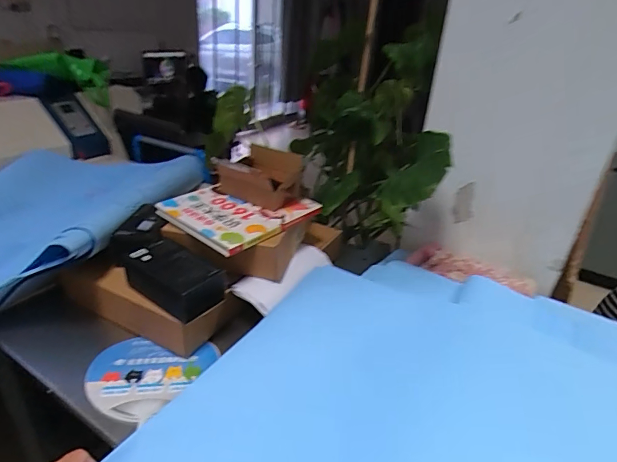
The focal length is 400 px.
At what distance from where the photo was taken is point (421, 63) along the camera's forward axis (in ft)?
3.427

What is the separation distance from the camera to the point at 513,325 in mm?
754

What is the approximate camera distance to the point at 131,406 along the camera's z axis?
2.231 feet

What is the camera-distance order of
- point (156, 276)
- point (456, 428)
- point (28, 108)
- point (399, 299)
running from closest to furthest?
point (456, 428), point (156, 276), point (399, 299), point (28, 108)

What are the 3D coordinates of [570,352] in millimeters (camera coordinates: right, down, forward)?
(463, 215, 715)

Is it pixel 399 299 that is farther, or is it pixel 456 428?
pixel 399 299

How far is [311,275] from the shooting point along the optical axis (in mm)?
897

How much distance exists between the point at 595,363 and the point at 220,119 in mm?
1318

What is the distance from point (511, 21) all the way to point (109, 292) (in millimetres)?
1028

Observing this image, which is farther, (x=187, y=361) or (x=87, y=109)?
(x=87, y=109)

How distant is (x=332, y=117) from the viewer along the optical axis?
47.54 inches

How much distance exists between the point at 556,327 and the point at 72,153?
1857 millimetres

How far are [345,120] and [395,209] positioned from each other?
1.101ft

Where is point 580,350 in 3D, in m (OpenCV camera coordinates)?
(0.486, 0.214, 0.722)

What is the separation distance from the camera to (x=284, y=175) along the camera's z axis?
103.1cm

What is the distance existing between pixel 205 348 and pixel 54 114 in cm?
147.3

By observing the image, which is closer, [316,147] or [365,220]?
[316,147]

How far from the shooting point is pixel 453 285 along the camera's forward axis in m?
0.905

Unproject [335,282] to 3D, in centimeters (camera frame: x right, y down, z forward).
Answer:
(5.8, 11.3, 88.1)

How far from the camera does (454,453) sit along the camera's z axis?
646mm

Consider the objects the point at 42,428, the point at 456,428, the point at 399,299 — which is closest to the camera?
the point at 456,428

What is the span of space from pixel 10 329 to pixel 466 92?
118.0 cm

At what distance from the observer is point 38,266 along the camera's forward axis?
73.3 centimetres
